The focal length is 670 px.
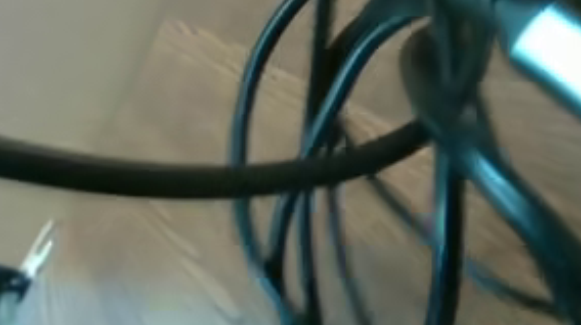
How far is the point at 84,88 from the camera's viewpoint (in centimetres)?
84.1

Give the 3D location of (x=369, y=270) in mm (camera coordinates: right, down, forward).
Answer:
(45, 62, 371)

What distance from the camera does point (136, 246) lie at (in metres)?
0.648

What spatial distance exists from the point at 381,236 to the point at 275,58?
0.240 meters

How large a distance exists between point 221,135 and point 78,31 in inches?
12.86

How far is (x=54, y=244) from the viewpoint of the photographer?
2.797ft

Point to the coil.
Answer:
[512, 221]

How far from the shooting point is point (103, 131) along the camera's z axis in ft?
2.837

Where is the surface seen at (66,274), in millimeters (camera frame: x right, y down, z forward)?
(-256, 131, 775)

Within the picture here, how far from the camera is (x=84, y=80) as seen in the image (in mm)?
839

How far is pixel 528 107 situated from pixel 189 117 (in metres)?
0.399

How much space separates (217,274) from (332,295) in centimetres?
13.9

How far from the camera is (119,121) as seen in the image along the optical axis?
2.737 feet

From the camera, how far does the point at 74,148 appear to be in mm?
856

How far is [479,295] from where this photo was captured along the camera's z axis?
11.96 inches
